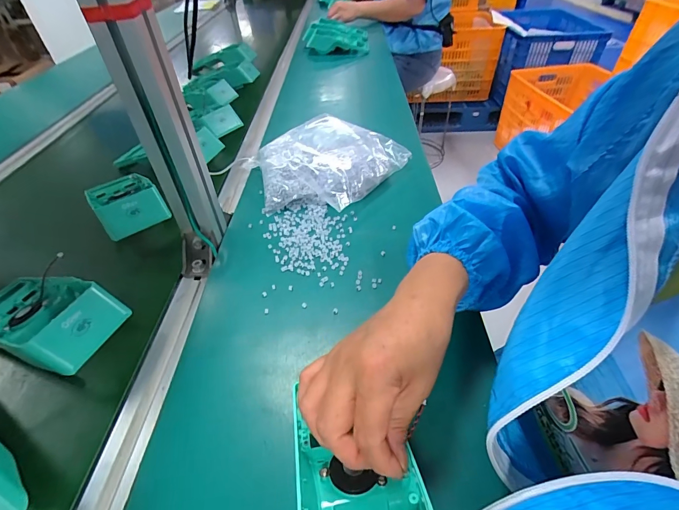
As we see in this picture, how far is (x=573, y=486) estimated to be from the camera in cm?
17.1

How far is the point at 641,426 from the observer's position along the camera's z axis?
17.8cm

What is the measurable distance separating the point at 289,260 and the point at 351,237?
0.087m

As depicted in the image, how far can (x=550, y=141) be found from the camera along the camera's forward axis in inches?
11.88

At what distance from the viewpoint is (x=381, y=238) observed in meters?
0.461

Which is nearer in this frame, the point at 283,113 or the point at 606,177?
the point at 606,177

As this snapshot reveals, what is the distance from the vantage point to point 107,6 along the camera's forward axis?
0.897ft

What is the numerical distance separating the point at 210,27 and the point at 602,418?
2.267 metres

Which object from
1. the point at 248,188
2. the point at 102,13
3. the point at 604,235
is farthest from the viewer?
the point at 248,188

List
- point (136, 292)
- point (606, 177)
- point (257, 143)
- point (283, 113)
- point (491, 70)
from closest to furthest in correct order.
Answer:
point (606, 177) → point (136, 292) → point (257, 143) → point (283, 113) → point (491, 70)

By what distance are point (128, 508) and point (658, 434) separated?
32.8 cm

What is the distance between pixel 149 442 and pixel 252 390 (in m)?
0.087

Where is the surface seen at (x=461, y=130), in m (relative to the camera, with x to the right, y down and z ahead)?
(0.793, -0.803, 2.296)

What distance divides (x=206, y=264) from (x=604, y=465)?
40.1 centimetres

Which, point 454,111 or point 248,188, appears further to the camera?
point 454,111

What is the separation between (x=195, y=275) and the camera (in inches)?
16.71

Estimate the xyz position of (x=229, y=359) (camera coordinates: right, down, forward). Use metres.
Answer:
(-0.102, 0.097, 0.332)

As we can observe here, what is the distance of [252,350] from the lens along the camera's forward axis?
34.2 cm

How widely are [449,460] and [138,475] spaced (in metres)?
0.234

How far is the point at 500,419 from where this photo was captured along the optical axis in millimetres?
192

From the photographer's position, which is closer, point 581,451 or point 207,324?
point 581,451

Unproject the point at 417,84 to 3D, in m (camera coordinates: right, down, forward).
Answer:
(0.368, -0.798, 1.663)

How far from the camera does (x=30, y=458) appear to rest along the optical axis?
291 millimetres
